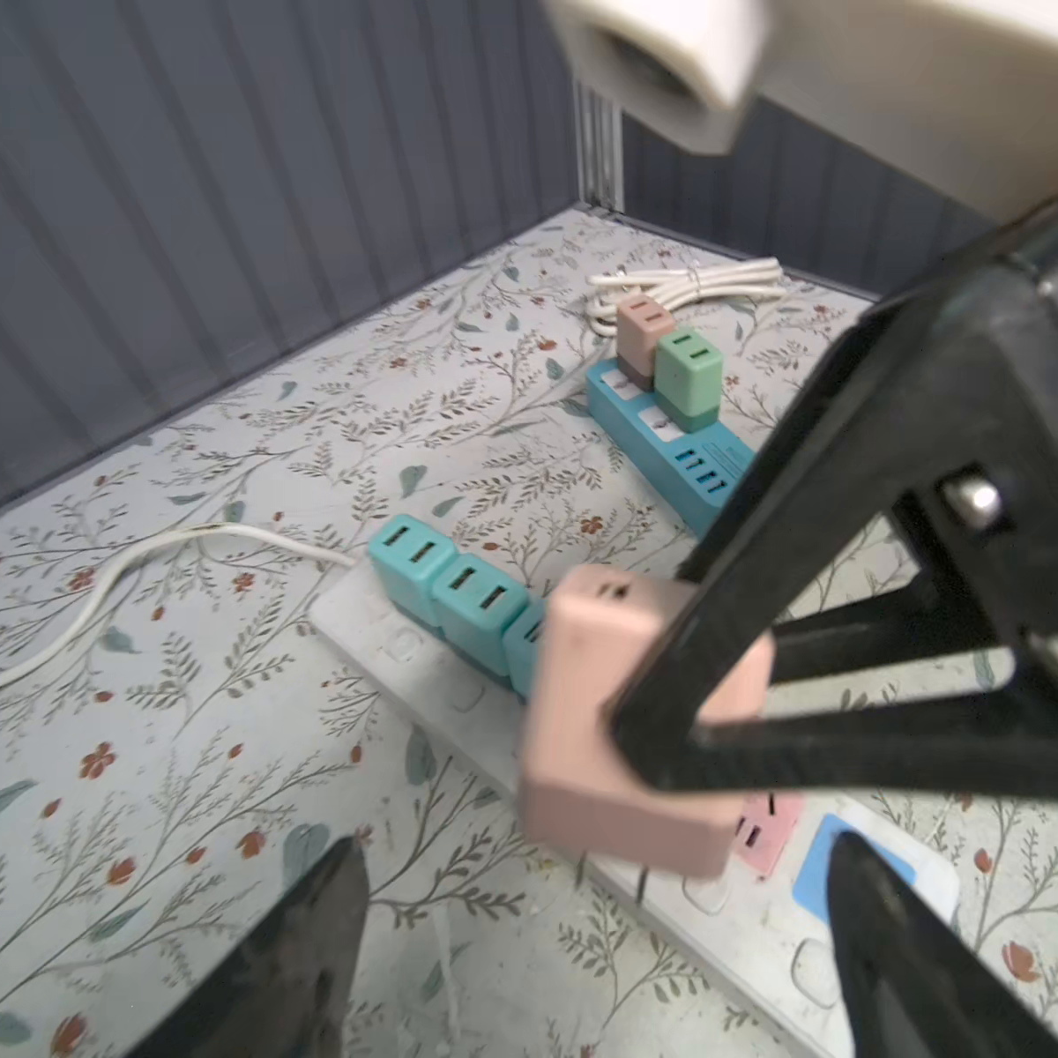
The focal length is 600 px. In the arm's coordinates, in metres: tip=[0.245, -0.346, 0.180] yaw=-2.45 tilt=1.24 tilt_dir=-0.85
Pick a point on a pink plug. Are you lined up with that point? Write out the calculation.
Pink plug: at (599, 724)
Where the gripper would land, going straight down: (628, 1030)
Offset right in the image ≈ 0.002 m
Offset up in the image ≈ 0.021 m
Image right, in the arm's axes = (cos(yaw), sin(yaw)) = (cos(-2.45), sin(-2.45)) = (-0.770, -0.638)
Image up, in the arm's axes = (-sin(yaw), cos(yaw)) = (0.638, -0.770)
Move = offset right × image right + offset up × image up = 0.002 × (-0.770, -0.638) + 0.021 × (0.638, -0.770) = (0.012, -0.017) m
Target = tip + move = (0.245, -0.346) + (0.012, -0.017) = (0.257, -0.363) m
Distance to move = √(0.012² + (-0.017)²) = 0.021 m
Lined up (within 0.02 m)? 0.021 ≥ 0.02, so no
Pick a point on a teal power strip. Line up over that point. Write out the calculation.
Teal power strip: at (663, 430)
Where the gripper would land, going straight down: (628, 1030)
Offset right in the image ≈ 0.038 m
Offset up in the image ≈ 0.278 m
Image right, in the arm's axes = (cos(yaw), sin(yaw)) = (cos(-2.45), sin(-2.45)) = (-0.770, -0.638)
Image up, in the arm's axes = (-sin(yaw), cos(yaw)) = (0.638, -0.770)
Move = offset right × image right + offset up × image up = 0.038 × (-0.770, -0.638) + 0.278 × (0.638, -0.770) = (0.148, -0.238) m
Target = tip + move = (0.245, -0.346) + (0.148, -0.238) = (0.393, -0.584) m
Distance to move = √(0.148² + (-0.238)²) = 0.280 m
Lined up already (within 0.02 m)? 0.280 ≥ 0.02, so no
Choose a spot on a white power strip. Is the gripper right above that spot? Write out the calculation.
White power strip: at (747, 924)
Where the gripper would land, going straight down: (628, 1030)
Offset right in the image ≈ 0.043 m
Offset up in the image ≈ 0.023 m
Image right, in the arm's axes = (cos(yaw), sin(yaw)) = (cos(-2.45), sin(-2.45)) = (-0.770, -0.638)
Image up, in the arm's axes = (-sin(yaw), cos(yaw)) = (0.638, -0.770)
Move = offset right × image right + offset up × image up = 0.043 × (-0.770, -0.638) + 0.023 × (0.638, -0.770) = (-0.018, -0.045) m
Target = tip + move = (0.245, -0.346) + (-0.018, -0.045) = (0.227, -0.391) m
Distance to move = √((-0.018)² + (-0.045)²) = 0.048 m
Lined up (within 0.02 m)? 0.048 ≥ 0.02, so no
